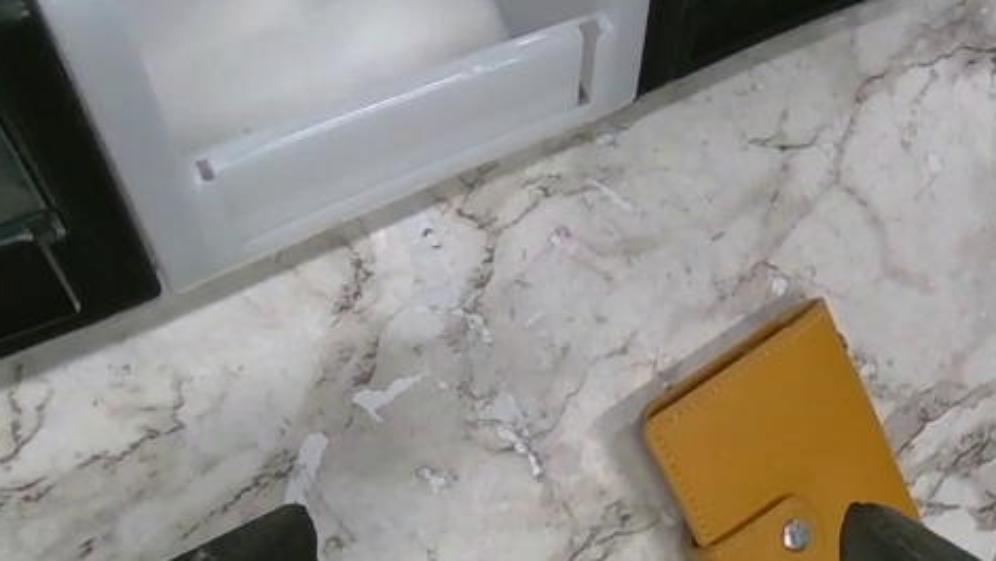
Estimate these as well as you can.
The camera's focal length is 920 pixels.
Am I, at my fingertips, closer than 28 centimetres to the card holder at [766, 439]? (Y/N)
Y
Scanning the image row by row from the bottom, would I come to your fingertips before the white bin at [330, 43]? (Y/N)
Y
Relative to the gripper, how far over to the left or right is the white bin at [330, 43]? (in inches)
left: 2.5
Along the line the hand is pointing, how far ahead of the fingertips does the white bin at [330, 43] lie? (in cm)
13.5
